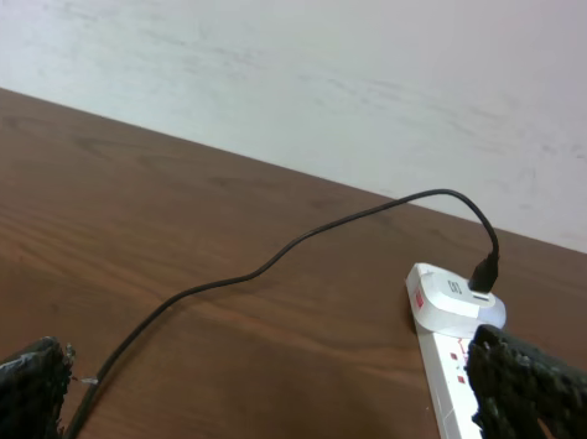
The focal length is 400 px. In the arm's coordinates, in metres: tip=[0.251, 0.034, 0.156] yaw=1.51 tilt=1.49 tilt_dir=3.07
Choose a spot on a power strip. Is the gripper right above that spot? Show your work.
Power strip: at (442, 348)
Spot straight below the gripper: below the image
Offset right in the image ≈ 0.178 m
Offset up in the image ≈ 0.165 m
Image right, in the arm's axes = (cos(yaw), sin(yaw)) = (cos(1.51), sin(1.51)) = (0.061, 0.998)
Image up, in the arm's axes = (-sin(yaw), cos(yaw)) = (-0.998, 0.061)
Move = offset right · image right + offset up · image up = 0.178 · (0.061, 0.998) + 0.165 · (-0.998, 0.061) = (-0.154, 0.188) m
Target = tip + move = (0.251, 0.034) + (-0.154, 0.188) = (0.097, 0.222) m
Distance to move = √((-0.154)² + 0.188²) = 0.243 m
Lined up (within 0.02 m)? 0.243 ≥ 0.02, so no
